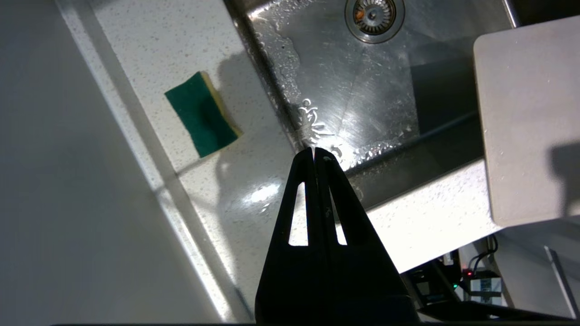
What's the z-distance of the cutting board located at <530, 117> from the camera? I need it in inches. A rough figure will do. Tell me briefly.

The depth of the cutting board located at <530, 117> is 15in.

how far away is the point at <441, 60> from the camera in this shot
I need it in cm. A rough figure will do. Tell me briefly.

The estimated depth of the point at <441, 60> from the camera is 58cm.

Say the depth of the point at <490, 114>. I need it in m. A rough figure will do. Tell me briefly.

In camera coordinates, the point at <490, 114> has a depth of 0.38m.

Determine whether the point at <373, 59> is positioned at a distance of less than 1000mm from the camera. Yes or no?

Yes.

